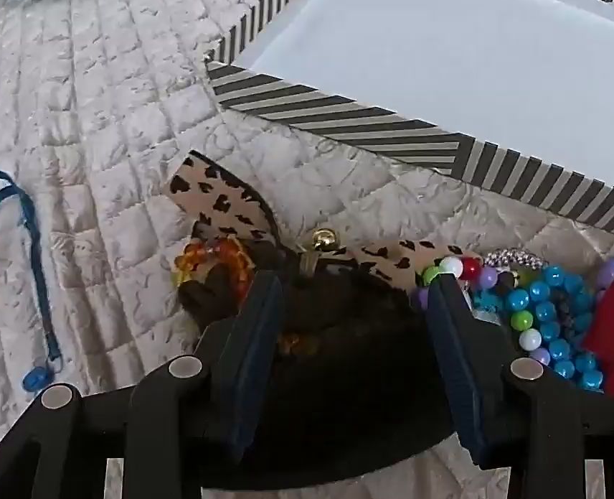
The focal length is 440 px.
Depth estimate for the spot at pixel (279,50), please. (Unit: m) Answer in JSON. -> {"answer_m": 0.276}
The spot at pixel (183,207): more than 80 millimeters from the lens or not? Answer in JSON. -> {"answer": true}
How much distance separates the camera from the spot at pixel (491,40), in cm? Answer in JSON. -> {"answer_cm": 26.5}
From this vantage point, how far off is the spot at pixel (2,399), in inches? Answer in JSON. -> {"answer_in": 7.3}
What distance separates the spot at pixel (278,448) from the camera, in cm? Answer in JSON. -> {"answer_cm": 13.2}
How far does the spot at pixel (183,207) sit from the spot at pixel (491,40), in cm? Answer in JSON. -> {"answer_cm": 23.5}
